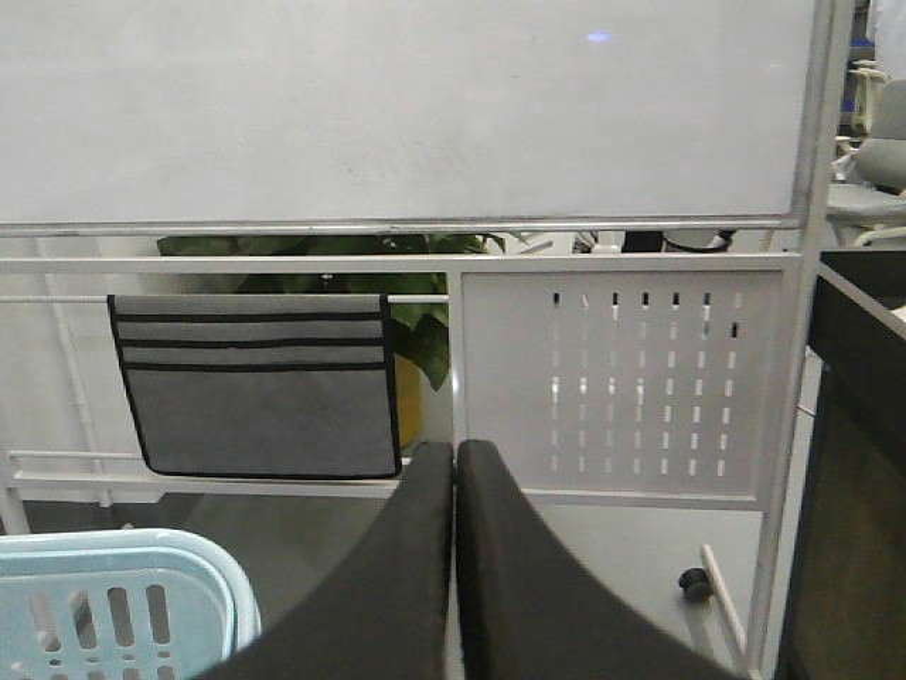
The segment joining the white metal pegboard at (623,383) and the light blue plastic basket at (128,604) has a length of 73cm.
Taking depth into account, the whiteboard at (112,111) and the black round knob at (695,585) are 127cm apart.
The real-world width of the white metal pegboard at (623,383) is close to 43cm.
